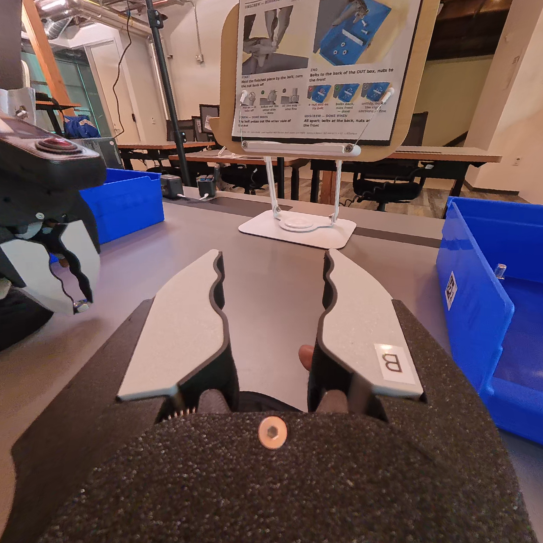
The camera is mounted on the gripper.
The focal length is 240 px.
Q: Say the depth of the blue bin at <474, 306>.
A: 182 mm
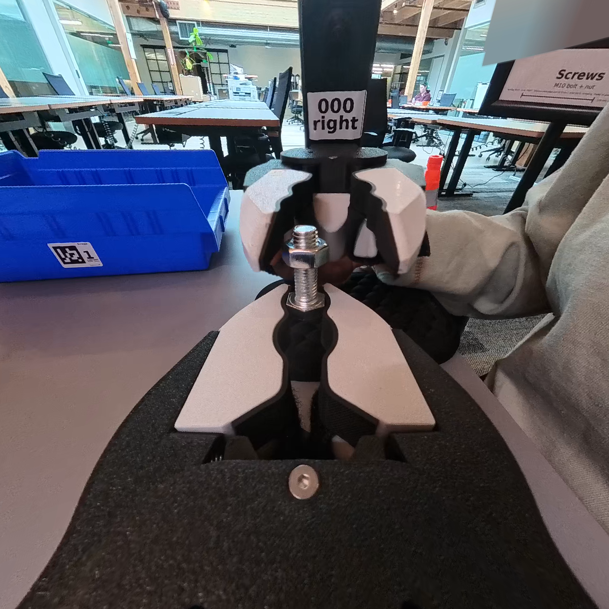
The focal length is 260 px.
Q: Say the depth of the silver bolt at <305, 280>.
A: 103 mm
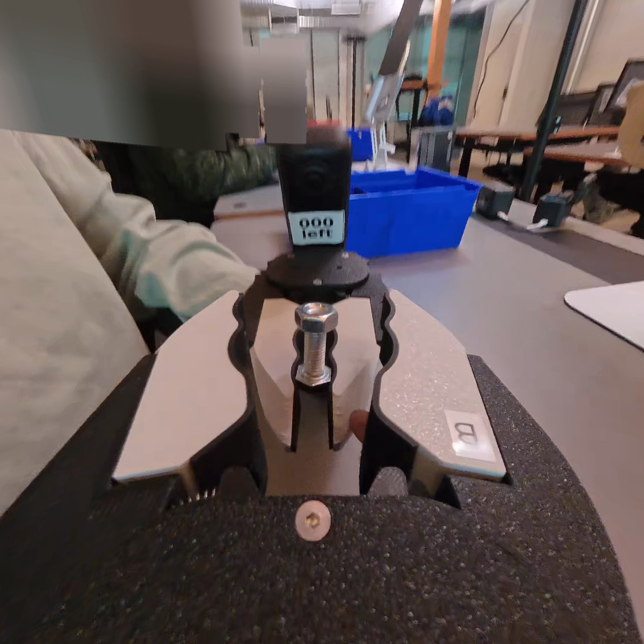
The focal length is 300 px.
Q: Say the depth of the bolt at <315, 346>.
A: 130 mm
